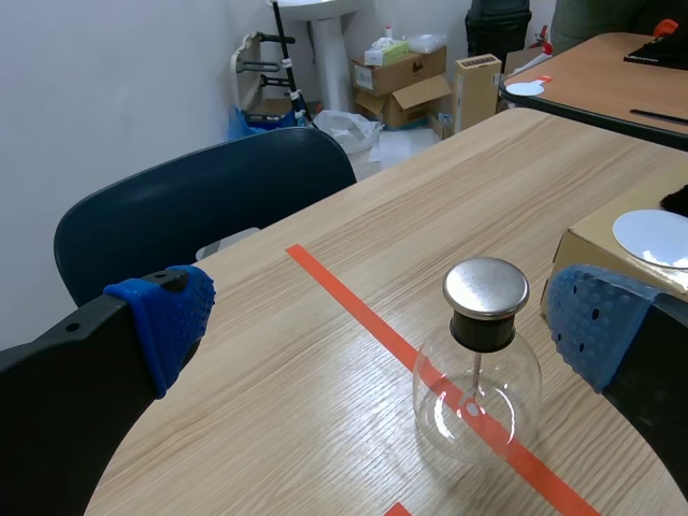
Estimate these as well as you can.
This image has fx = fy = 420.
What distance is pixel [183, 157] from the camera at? 0.611m
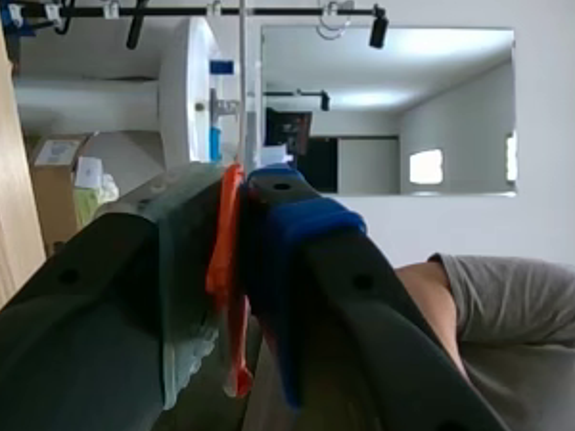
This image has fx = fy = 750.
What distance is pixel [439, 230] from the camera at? 2.523m
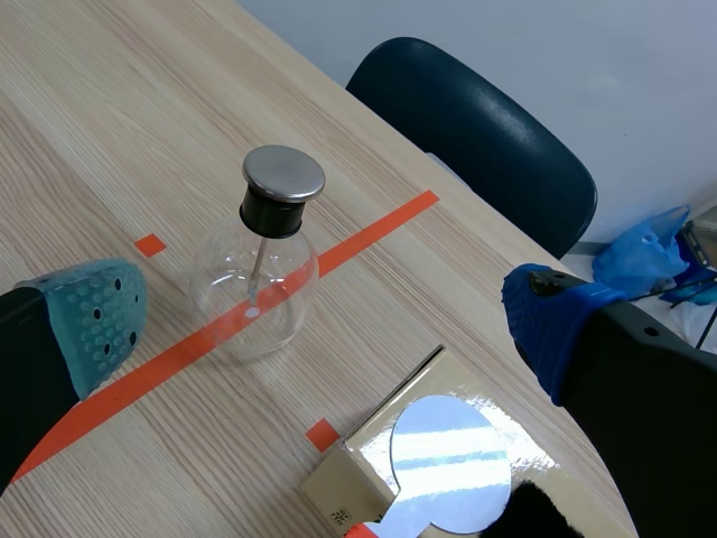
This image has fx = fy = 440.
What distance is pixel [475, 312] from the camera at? 0.460m
